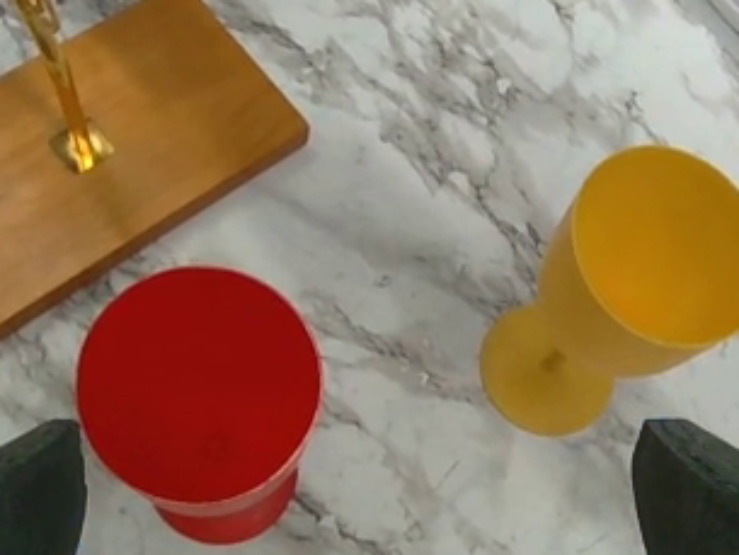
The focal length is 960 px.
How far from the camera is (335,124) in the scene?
55.9cm

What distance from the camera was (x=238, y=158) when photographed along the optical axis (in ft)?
1.70

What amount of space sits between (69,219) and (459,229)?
0.21 m

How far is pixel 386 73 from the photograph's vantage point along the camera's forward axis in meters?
0.58

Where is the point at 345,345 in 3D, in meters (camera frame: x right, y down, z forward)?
(-0.013, 0.036, 0.508)

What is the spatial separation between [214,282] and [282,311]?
26 millimetres

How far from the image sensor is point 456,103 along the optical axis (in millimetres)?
574

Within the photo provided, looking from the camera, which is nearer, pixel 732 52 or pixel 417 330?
pixel 417 330

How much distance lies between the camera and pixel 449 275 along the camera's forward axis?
0.53 meters

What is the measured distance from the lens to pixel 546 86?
0.59 metres

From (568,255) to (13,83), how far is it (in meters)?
0.32

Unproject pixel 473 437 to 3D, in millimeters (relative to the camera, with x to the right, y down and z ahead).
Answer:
(55, 84, 497)

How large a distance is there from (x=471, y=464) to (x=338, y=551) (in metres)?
0.08

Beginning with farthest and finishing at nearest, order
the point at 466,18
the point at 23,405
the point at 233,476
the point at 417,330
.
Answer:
1. the point at 466,18
2. the point at 417,330
3. the point at 23,405
4. the point at 233,476

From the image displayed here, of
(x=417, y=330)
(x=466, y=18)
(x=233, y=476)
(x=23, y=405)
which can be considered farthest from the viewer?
(x=466, y=18)

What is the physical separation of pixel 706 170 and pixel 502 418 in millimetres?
182

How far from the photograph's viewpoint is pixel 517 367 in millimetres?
510

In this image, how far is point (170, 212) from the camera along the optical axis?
0.50 metres

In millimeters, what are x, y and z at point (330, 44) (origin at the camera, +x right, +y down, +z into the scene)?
(-23, -139, 579)

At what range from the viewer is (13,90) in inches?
20.38

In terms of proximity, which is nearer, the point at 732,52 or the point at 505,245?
the point at 505,245

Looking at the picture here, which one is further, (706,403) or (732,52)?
(732,52)

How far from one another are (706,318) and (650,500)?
26.7 centimetres
